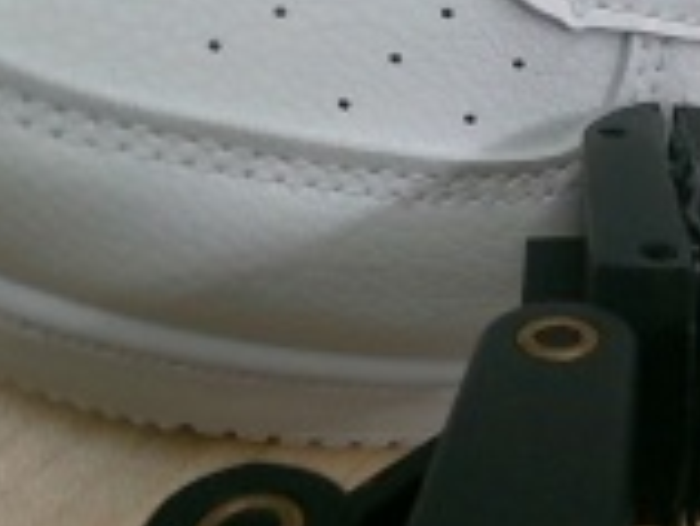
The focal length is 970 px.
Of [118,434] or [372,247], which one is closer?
[372,247]

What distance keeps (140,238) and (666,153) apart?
0.054m

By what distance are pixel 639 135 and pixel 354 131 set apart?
0.030m

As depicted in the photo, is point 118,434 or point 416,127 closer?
point 416,127

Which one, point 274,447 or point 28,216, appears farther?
point 274,447

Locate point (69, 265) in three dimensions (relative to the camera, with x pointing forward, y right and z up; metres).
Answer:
(0.108, -0.028, 0.000)

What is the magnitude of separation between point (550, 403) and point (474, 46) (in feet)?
0.169

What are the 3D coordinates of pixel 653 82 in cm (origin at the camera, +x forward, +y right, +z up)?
(10.8, 3.5, 2.1)

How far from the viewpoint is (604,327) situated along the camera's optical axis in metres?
0.072

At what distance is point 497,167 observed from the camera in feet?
0.342

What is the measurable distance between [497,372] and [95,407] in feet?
0.259

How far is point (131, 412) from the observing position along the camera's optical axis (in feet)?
0.425

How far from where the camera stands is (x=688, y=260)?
75 millimetres

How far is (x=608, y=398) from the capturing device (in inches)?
2.55

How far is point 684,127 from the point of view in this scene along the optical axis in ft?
0.319

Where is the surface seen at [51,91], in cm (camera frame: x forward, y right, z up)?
(10.1, -2.8, 1.7)

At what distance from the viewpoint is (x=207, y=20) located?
104mm

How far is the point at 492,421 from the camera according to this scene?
2.57 inches

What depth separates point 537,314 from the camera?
0.076m
